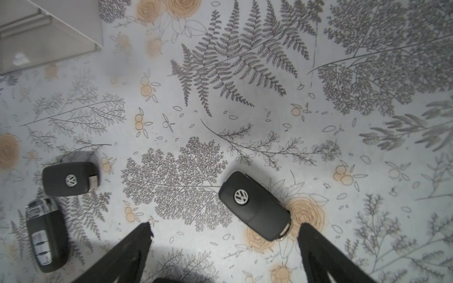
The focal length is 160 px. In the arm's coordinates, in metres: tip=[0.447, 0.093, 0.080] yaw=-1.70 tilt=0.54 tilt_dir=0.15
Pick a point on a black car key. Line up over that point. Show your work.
Black car key: at (257, 207)
Spot straight below the gripper: (233, 205)
Offset right in the picture ≈ 0.020 m
Offset up in the picture ≈ 0.000 m
Picture right, in the arm's axes = (cos(yaw), sin(yaw)) = (cos(-1.70), sin(-1.70)) = (-0.129, -0.992)
Picture up, in the arm's axes = (-sin(yaw), cos(yaw)) = (0.992, -0.129)
Move = offset right * picture right + offset up * picture up = 0.020 * (-0.129, -0.992) + 0.000 * (0.992, -0.129) = (-0.003, -0.020) m
Target = tip + move = (0.447, 0.093) + (-0.003, -0.020) = (0.444, 0.073) m
Distance to move = sqrt((-0.003)^2 + (-0.020)^2) = 0.02022 m
Lined up already (within 0.02 m)? 0.02022 >= 0.02, so no
